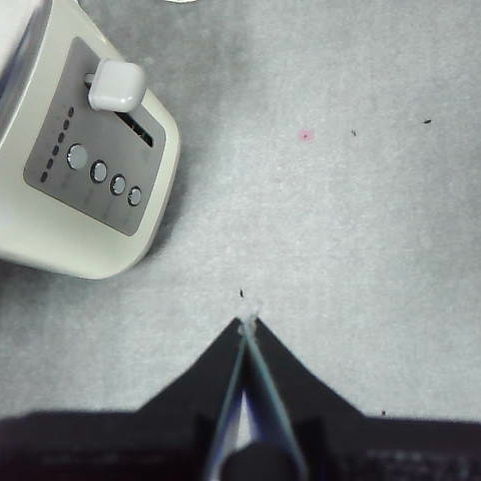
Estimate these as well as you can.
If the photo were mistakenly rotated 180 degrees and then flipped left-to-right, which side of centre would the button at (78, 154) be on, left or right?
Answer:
Left.
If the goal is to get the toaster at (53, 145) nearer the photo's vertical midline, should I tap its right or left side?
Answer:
Left.
